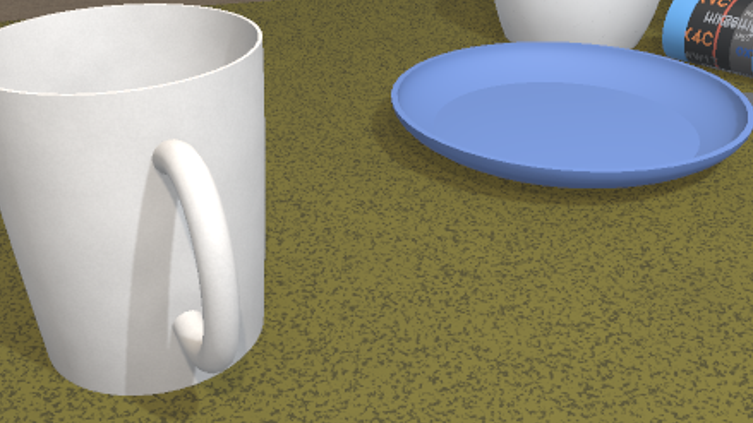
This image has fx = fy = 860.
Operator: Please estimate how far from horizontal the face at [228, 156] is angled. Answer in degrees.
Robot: 87
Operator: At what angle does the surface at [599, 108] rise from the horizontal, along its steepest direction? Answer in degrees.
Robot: 0
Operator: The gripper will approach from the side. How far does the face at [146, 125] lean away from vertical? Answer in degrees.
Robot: 2
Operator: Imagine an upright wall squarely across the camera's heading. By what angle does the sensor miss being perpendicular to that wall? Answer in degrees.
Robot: 61
